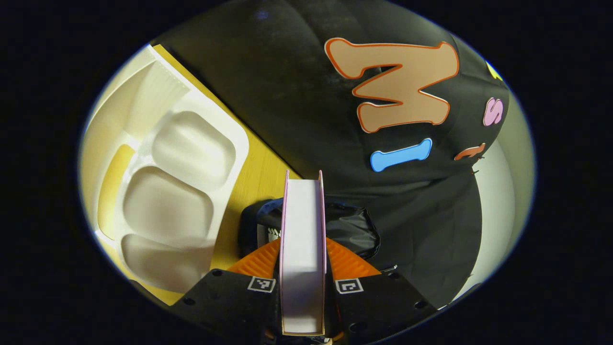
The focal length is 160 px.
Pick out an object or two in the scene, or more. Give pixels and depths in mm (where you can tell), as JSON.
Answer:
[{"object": "schoolbag", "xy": [352, 227], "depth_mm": 381}, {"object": "book", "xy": [303, 239], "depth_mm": 111}, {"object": "wooden table", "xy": [254, 177], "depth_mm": 434}, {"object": "white moulded tray", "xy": [177, 191]}]

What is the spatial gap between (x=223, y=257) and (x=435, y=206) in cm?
126.2

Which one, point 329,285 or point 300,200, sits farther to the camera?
point 300,200

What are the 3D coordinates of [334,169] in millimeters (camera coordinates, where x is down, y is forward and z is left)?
(-21, 638, -121)

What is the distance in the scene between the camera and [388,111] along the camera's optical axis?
338 millimetres

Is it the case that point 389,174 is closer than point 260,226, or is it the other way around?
point 260,226

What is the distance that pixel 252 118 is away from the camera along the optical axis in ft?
1.273

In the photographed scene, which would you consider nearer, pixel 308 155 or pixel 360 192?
pixel 308 155

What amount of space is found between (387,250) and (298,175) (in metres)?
0.863

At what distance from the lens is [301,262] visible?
9.7 centimetres

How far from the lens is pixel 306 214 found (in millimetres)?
126

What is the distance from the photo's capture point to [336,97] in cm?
31.9

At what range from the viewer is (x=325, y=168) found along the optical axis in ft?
2.039

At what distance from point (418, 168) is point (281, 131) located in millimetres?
672

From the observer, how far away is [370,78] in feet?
0.832

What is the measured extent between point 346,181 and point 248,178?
0.490 meters

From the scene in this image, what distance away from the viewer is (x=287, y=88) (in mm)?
300

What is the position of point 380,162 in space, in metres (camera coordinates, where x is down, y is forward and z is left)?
(-0.055, 0.580, -0.312)
